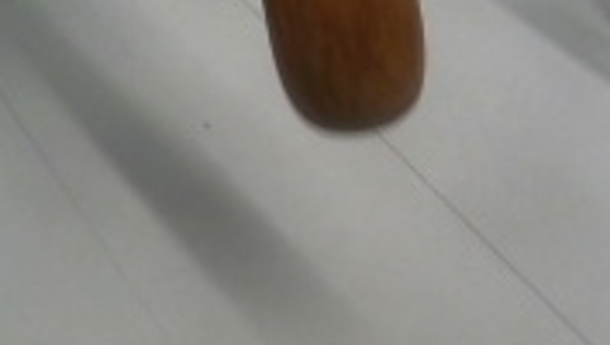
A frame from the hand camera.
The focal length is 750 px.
The spot at (x=577, y=156) lies at roughly 24.0 cm from the camera.
Along the camera's viewing axis, the spot at (x=342, y=198) is 23.3 cm out.
The camera is separated from the spot at (x=256, y=326) by 21.0 cm.
In this image, the depth of the spot at (x=401, y=29) is roughly 14.6 cm.
